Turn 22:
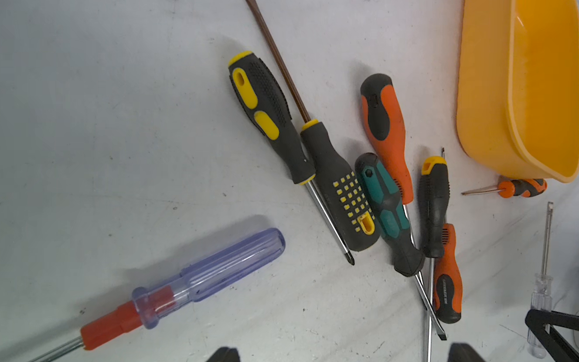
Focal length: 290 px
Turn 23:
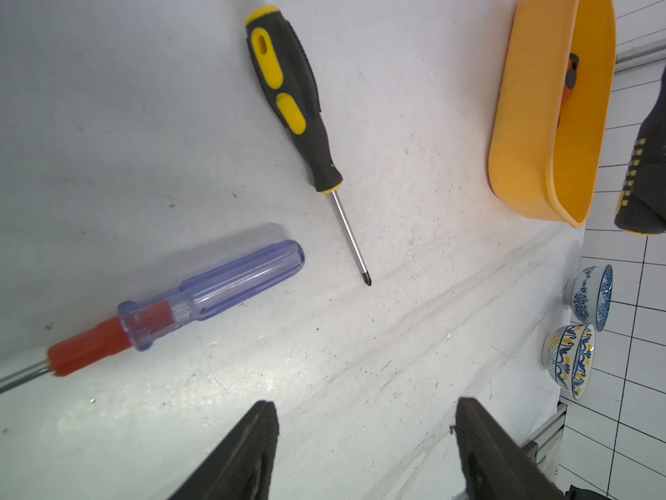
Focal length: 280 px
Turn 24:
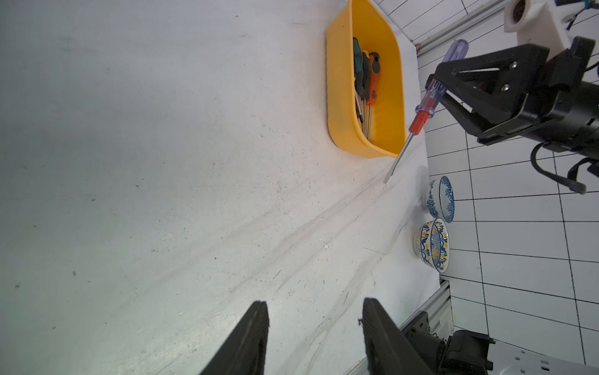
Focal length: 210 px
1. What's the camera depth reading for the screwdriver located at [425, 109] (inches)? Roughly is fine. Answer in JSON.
{"result_in": 8}
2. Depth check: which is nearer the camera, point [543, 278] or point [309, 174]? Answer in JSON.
{"result": "point [309, 174]"}
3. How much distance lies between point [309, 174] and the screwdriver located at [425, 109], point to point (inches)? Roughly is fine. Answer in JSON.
{"result_in": 6}
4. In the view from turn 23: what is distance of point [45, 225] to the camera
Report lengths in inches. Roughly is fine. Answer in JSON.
{"result_in": 4}
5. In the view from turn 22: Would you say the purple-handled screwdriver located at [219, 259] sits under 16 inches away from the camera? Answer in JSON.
{"result": true}
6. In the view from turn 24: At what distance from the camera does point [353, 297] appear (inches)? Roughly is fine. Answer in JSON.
{"result_in": 14}
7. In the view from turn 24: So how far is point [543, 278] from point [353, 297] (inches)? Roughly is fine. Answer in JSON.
{"result_in": 21}
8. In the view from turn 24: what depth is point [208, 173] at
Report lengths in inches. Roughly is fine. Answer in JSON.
{"result_in": 9}
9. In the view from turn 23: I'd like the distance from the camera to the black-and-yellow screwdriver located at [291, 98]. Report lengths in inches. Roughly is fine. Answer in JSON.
{"result_in": 5}
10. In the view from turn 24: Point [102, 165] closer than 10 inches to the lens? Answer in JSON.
{"result": true}
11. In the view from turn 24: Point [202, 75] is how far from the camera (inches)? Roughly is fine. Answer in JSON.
{"result_in": 9}
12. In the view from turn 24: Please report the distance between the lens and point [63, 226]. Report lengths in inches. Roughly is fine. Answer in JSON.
{"result_in": 6}
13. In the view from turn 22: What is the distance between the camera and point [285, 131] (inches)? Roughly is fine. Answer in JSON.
{"result_in": 7}
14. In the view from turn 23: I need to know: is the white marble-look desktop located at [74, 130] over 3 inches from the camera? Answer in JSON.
{"result": true}
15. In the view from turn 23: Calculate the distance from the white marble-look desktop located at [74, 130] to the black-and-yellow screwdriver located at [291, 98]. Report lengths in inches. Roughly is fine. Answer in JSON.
{"result_in": 3}
